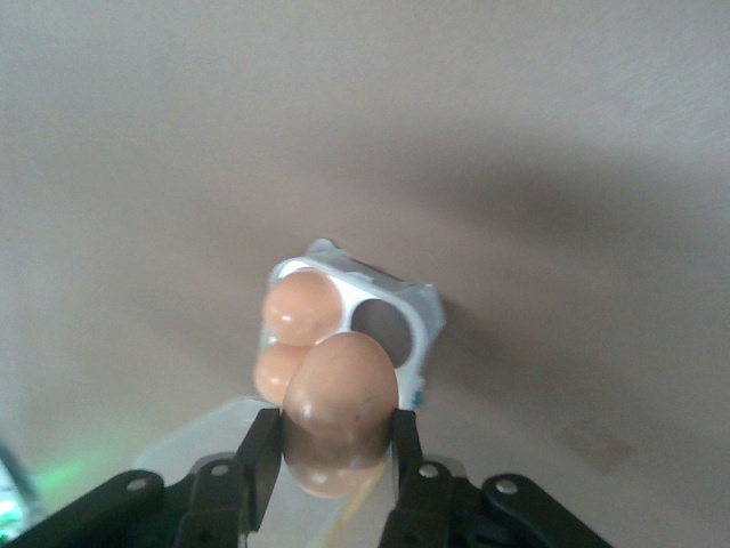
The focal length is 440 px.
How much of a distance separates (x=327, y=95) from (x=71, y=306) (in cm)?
37.3

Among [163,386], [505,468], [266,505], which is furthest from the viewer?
[163,386]

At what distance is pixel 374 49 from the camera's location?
0.235 m

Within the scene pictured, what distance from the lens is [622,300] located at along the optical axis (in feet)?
0.687

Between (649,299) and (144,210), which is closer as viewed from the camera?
(649,299)

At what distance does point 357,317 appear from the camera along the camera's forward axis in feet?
0.821

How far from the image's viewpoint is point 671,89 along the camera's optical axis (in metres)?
0.181

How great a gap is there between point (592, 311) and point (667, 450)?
79 millimetres

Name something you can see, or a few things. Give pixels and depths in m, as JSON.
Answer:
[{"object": "box", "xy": [420, 331], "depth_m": 0.229}, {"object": "egg", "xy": [341, 401], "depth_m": 0.145}]

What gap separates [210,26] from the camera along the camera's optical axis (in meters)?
0.282

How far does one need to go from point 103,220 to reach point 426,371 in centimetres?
31.5

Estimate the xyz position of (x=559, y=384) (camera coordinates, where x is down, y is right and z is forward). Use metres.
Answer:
(0.058, 0.102, 0.234)

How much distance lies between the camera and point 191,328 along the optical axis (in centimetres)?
36.9

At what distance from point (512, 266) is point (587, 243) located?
37mm

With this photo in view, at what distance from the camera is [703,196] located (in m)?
0.185

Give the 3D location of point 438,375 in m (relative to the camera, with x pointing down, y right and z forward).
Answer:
(0.060, 0.043, 0.267)

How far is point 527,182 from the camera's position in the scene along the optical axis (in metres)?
0.216

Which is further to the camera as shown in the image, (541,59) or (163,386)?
(163,386)
